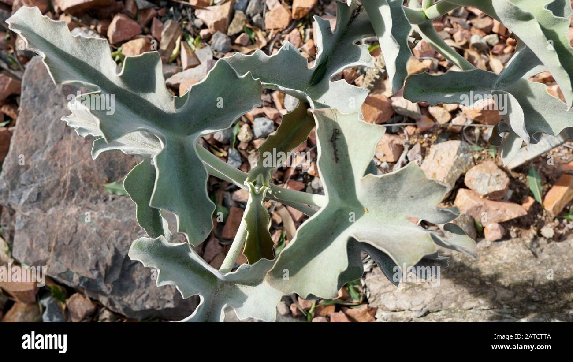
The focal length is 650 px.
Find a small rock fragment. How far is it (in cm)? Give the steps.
Position in the image: (486, 208)
Opposite edges: (454, 200), (526, 214)
Size in pixels = sqrt((526 - 454)^2 + (214 - 200)^2) = 73 px
Physical size ≈ 5.2 cm
Distance from the camera = focal length * physical size / size in pixels = 650 * 5.2 / 73 = 46.3 cm
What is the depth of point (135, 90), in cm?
29.8
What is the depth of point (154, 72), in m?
0.30
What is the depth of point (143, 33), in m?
0.55
